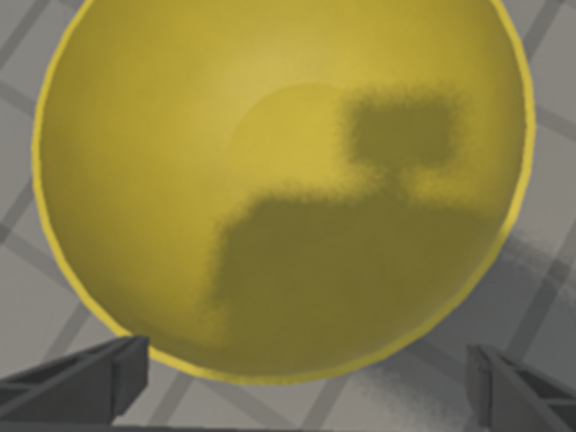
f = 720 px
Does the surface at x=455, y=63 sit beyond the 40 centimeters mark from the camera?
no
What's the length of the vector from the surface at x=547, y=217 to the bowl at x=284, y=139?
12.5 centimeters
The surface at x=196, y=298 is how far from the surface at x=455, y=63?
14.8 centimeters
